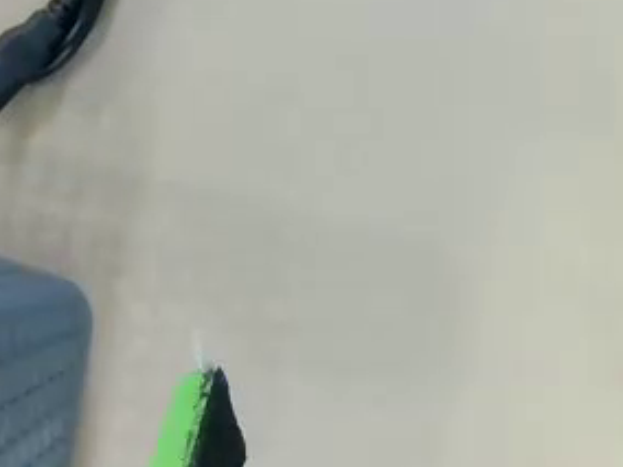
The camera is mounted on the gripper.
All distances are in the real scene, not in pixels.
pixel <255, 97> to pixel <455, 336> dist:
132 mm
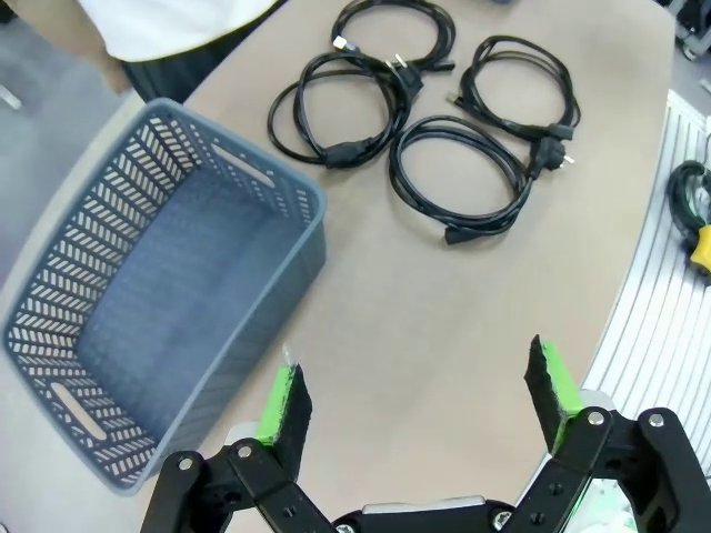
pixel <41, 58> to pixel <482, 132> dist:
2864 mm
